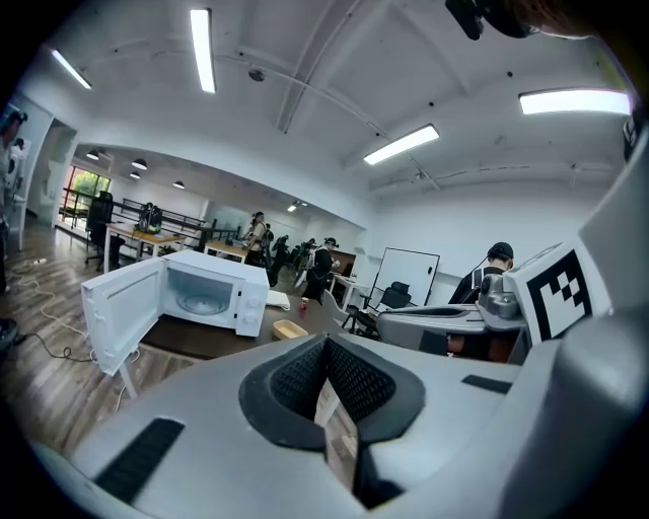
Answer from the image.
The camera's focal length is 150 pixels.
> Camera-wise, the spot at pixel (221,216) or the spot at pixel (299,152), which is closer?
The spot at pixel (299,152)
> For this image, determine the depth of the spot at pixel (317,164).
3.10 m
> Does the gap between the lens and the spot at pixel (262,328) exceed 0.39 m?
Yes
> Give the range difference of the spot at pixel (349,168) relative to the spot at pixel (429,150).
1.32 m
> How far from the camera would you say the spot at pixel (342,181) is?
3.41 m
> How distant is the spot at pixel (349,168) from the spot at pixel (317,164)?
0.72 m
